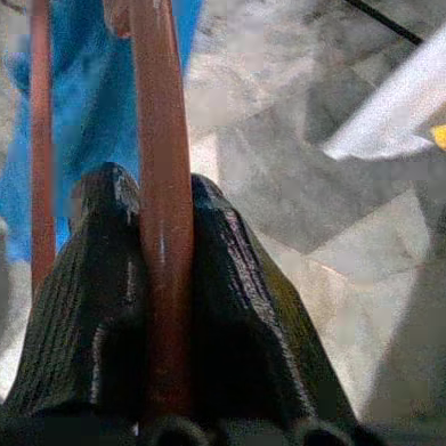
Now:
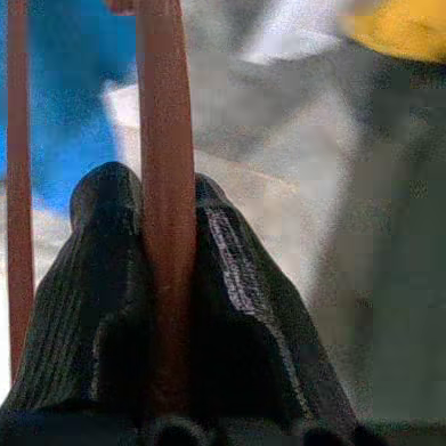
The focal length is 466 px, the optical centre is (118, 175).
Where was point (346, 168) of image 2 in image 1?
[415, 274]
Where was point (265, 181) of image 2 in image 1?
[329, 275]
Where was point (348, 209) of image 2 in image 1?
[414, 317]
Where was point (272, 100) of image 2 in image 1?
[345, 196]
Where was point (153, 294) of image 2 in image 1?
on the gripper
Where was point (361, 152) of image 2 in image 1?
[432, 261]
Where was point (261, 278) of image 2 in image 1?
on the gripper
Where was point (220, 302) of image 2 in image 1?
on the gripper
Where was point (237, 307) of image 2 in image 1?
on the gripper
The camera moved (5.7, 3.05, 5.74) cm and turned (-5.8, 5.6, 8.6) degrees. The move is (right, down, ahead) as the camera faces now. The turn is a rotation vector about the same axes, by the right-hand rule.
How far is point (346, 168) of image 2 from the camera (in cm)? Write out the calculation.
Match in image 1: (415, 274)
Lens distortion: small
Corrected for the turn = (415, 274) rotated by (5.8, -5.6, -8.6) degrees = (359, 183)
Shift in y = 183 − 168 = 15 px
Pixels from centre = 183 − 175 = 8 px
Depth = (focal length × move down − pixels from centre × move ahead) ÷ shift = (466 × 3.05 − 8 × 5.74) ÷ 15 = (1421.3 − 45.92) ÷ 15 = 1375.38 ÷ 15 = 91.7 cm
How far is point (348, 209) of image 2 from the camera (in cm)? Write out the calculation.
Match in image 1: (414, 317)
Lens distortion: small
Corrected for the turn = (414, 317) rotated by (5.8, -5.6, -8.6) degrees = (362, 222)
Shift in x = 362 − 348 = 14 px
Pixels from centre = 362 − 118 = 244 px
Depth = (focal length × move right − pixels from centre × move ahead) ÷ shift = (466 × 5.7 − 244 × 5.74) ÷ 14 = (2656.2 − 1400.56) ÷ 14 = 1255.64 ÷ 14 = 89.7 cm
